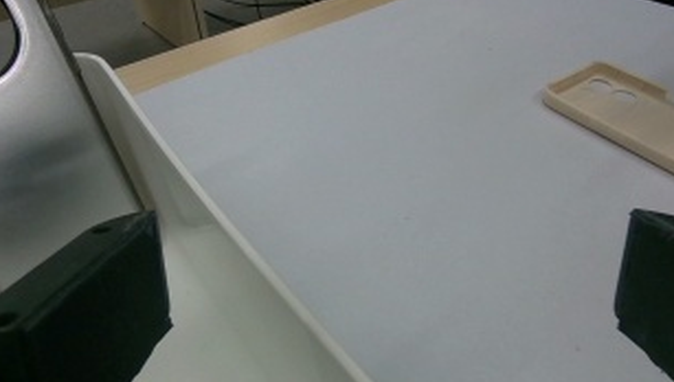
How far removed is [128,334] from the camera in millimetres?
80

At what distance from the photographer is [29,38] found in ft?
0.723

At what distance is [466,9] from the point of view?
20.11 inches

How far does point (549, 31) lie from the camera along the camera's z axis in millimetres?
466

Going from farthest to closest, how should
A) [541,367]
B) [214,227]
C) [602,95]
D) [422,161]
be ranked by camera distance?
[602,95], [422,161], [541,367], [214,227]

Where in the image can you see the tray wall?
[251,293]

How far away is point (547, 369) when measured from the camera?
210 mm

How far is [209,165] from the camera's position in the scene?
1.065 ft

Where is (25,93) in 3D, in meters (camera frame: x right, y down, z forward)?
(-0.141, -0.044, 0.220)

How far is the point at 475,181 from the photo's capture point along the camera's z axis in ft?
1.006

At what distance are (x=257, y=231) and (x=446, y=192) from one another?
119mm

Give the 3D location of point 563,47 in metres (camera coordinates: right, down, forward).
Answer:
(0.214, -0.136, 0.442)

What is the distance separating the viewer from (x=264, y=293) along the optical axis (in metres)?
0.146

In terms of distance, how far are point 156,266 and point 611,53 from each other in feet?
1.528

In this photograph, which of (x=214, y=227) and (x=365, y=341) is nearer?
(x=214, y=227)

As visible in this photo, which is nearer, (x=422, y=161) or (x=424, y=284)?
(x=424, y=284)

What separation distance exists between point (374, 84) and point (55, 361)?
0.362 meters

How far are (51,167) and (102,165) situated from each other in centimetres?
2.2
